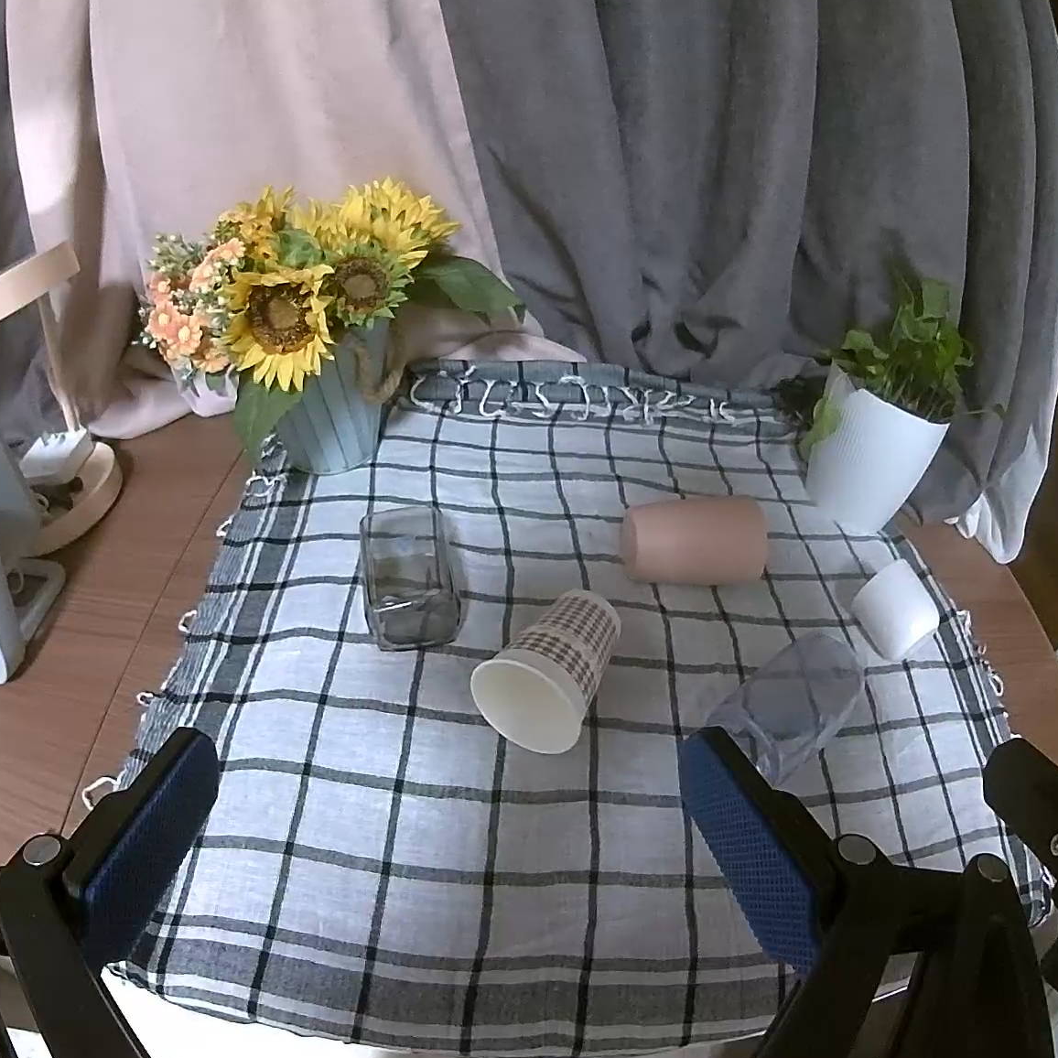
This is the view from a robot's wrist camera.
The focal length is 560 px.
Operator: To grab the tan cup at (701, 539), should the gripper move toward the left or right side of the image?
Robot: right
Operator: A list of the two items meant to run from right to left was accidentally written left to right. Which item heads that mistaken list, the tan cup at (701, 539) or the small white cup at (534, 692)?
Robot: the small white cup
